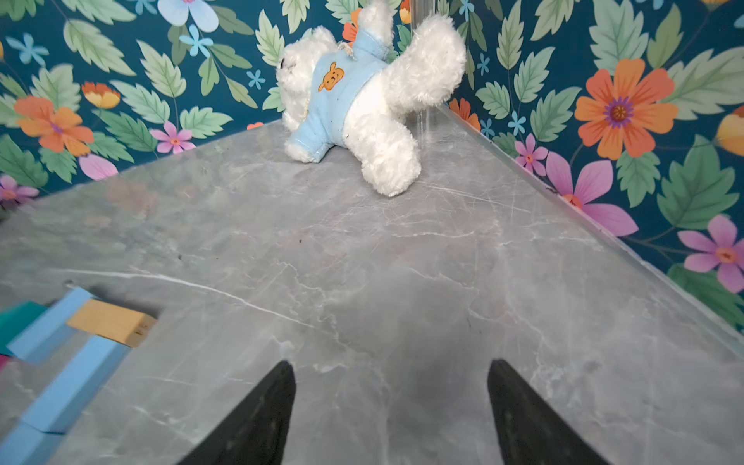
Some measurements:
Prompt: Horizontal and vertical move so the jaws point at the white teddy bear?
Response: left 2.6 centimetres, up 7.6 centimetres

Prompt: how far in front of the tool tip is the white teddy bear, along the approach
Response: 28.8 centimetres

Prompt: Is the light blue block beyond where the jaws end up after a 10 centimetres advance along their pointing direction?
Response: no

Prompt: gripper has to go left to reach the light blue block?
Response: yes

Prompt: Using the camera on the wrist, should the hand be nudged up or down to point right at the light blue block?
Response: down

